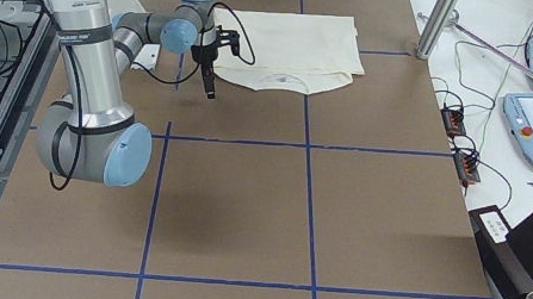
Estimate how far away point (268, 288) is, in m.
1.005
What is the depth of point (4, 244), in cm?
106.2
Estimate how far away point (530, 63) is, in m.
1.549
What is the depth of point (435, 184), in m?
1.167
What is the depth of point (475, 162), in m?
1.275
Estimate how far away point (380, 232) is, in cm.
108.9
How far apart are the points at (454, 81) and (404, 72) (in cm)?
25.4
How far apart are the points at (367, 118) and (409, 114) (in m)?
0.125
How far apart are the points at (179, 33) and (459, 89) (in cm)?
103.6
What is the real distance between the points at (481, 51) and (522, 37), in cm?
17.8
